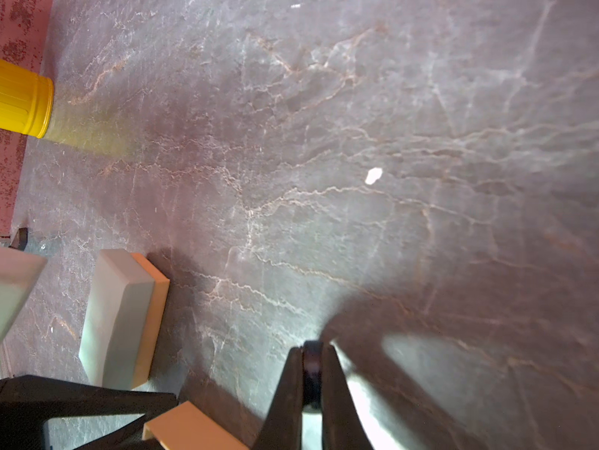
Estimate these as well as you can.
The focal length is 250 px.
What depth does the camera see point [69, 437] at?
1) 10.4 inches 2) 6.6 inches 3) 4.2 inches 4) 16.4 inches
1

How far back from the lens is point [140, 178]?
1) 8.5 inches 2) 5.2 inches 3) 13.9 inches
1

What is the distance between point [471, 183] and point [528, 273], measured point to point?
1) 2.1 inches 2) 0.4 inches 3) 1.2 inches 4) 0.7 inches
3

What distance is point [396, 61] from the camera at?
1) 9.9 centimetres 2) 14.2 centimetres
1

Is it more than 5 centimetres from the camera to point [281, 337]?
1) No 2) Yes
2

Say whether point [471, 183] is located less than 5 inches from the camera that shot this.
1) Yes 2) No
1

